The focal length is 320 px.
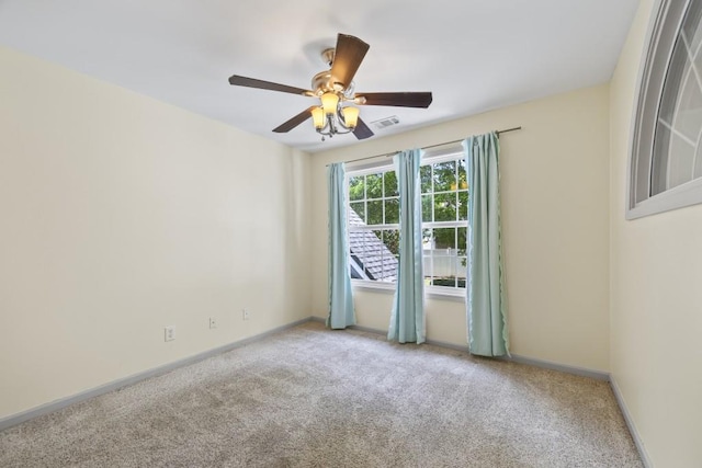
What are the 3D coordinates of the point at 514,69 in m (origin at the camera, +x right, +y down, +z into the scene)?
(1.23, -1.24, 2.38)

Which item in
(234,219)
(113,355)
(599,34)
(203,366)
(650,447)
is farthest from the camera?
(234,219)

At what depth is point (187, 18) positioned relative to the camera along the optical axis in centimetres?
180

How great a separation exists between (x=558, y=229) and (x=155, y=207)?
11.8 ft

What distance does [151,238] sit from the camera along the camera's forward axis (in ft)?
9.18

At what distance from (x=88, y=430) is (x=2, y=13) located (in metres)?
2.49

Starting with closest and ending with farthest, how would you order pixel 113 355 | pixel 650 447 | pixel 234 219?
pixel 650 447
pixel 113 355
pixel 234 219

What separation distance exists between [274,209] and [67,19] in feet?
8.16

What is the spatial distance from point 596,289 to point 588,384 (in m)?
0.76

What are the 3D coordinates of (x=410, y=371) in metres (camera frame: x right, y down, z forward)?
(0.54, 1.23, 2.84)

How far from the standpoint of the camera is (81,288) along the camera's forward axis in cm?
236

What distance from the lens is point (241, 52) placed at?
2.11 meters

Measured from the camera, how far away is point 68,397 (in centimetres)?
229

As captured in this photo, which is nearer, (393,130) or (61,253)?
(61,253)

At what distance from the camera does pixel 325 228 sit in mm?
4402

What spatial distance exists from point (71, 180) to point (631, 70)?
3.85 meters

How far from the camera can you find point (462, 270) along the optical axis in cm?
345

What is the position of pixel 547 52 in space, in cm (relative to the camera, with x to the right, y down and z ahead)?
(134, -124, 216)

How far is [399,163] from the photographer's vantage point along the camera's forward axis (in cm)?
367

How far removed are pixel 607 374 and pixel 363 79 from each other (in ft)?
10.1

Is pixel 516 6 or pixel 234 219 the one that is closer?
pixel 516 6

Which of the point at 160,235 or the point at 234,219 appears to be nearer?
the point at 160,235

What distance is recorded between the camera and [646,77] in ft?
5.55
